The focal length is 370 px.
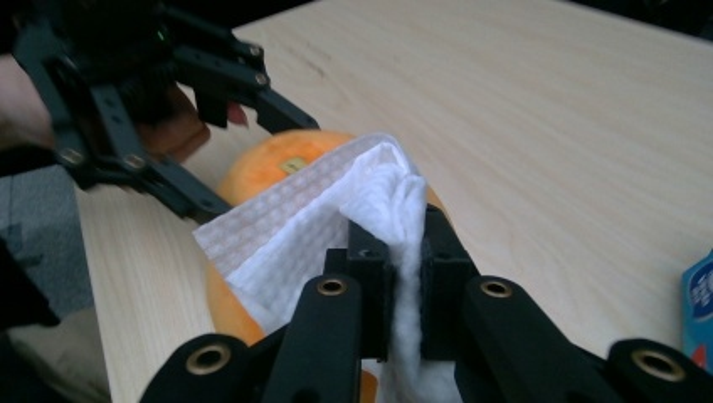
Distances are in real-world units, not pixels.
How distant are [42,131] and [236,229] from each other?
0.490 feet

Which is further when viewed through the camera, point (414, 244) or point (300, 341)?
point (414, 244)

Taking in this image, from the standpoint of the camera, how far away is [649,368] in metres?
0.052

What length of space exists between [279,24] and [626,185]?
17.74 inches

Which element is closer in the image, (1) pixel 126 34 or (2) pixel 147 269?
(1) pixel 126 34

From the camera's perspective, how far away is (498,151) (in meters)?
0.294

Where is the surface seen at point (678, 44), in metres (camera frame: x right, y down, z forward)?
(0.335, -0.164, 0.376)

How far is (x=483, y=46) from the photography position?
1.349 ft

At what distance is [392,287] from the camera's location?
8.4 cm

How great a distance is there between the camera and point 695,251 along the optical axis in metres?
0.219

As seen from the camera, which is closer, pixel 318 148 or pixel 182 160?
pixel 318 148

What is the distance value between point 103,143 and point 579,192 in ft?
0.955

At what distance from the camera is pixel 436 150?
30.2 cm

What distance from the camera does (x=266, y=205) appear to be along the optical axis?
0.362 ft

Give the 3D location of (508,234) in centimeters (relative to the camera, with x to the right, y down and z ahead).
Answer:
(10.1, 2.1, 24.1)

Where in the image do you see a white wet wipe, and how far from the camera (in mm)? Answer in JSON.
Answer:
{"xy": [337, 219], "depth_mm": 113}

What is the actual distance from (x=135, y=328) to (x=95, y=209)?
0.127m

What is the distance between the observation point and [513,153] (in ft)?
0.955
